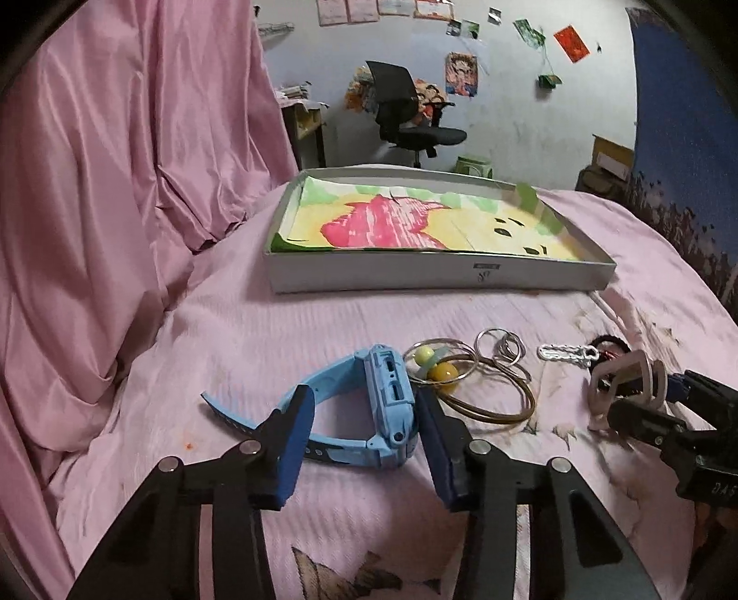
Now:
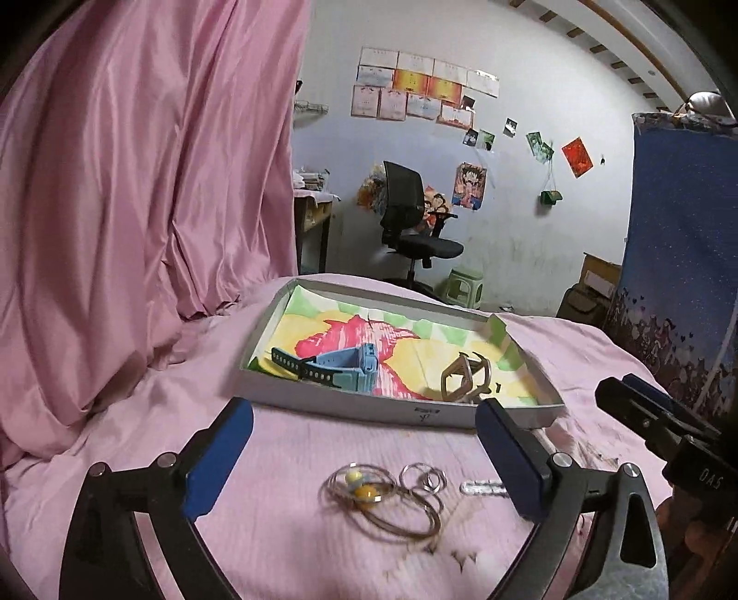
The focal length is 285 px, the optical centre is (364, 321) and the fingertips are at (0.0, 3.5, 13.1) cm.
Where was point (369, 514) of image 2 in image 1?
[452, 402]
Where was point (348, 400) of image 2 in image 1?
[399, 263]
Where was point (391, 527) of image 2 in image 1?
[484, 414]
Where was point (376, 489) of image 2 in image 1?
[454, 366]
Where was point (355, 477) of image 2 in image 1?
[427, 355]
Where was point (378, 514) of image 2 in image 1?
[463, 398]
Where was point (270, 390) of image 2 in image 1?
[305, 269]
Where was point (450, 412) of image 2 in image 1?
[511, 267]
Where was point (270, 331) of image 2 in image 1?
[289, 221]
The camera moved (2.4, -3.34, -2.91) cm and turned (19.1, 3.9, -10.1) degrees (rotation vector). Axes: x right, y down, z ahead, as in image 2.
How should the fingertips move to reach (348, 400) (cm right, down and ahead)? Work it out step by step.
Match in image 1: (399, 263)
Lens distortion: too large to triangulate
Depth by eye ≈ 22.8 cm
Right of the camera ≈ -1.3 cm
Down from the camera ≈ 6.5 cm
Offset = (right, down, depth) − fingertips = (-1.3, 6.5, 22.8) − (0.0, 3.5, 13.1) = (-1.3, 3.0, 9.7) cm
Is that point where the fingertips would close? no
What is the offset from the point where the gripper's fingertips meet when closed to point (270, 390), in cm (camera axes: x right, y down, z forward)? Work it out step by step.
Match in image 1: (305, 269)
Lens distortion: too large to triangulate
Depth by eye ≈ 22.3 cm
Right of the camera ≈ -7.8 cm
Down from the camera ≈ 5.8 cm
Offset = (right, down, depth) − fingertips = (-7.8, 5.8, 22.3) − (0.0, 3.5, 13.1) = (-7.8, 2.3, 9.2) cm
Is that point where the fingertips would close? no
